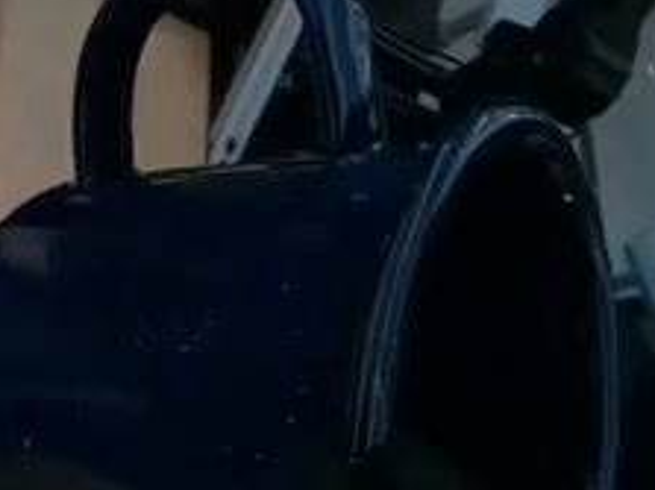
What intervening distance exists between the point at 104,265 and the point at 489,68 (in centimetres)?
70.3

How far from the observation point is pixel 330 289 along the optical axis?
121 mm

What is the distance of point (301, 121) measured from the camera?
2.365 ft

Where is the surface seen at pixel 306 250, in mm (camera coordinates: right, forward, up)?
(-3, 126, -1)

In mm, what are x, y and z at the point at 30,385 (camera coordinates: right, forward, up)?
(-46, 144, -22)

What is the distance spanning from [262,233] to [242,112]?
54.3 centimetres

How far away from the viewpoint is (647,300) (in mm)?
1238

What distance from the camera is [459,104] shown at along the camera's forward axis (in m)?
0.837

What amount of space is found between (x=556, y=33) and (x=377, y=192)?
670 millimetres

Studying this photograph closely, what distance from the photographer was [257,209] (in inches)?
5.41

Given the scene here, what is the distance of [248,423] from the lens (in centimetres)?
11.9

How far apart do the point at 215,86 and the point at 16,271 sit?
21.99 inches

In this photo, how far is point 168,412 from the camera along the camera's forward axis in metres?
0.126

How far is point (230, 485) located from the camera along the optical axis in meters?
0.120

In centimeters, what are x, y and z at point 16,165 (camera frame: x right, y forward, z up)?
(-18.4, 55.8, 4.6)

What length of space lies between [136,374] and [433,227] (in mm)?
46

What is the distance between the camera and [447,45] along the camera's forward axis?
1.575 m
